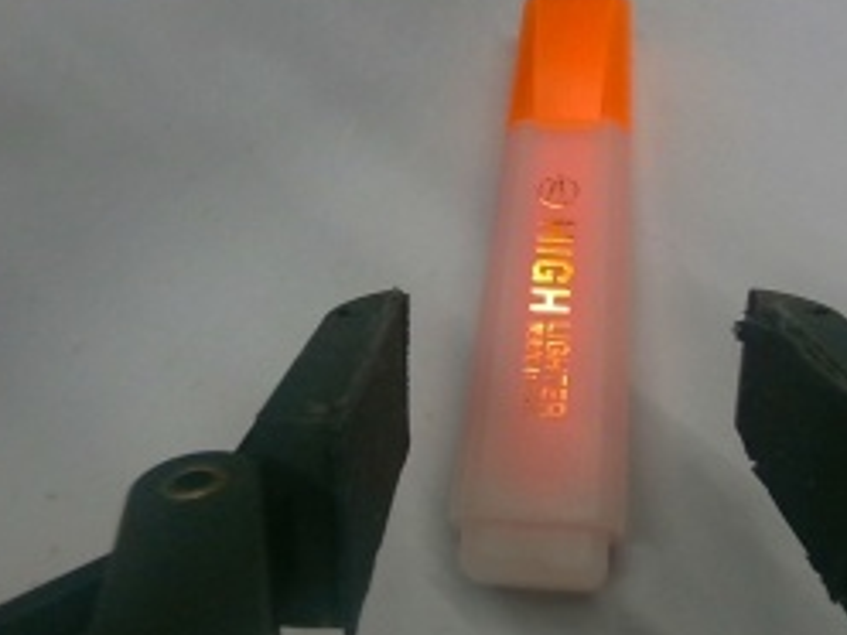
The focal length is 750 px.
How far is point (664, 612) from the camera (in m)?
0.105
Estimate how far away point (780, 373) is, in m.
0.084
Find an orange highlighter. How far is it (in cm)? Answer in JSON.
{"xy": [541, 500], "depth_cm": 10.0}
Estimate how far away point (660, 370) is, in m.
0.123
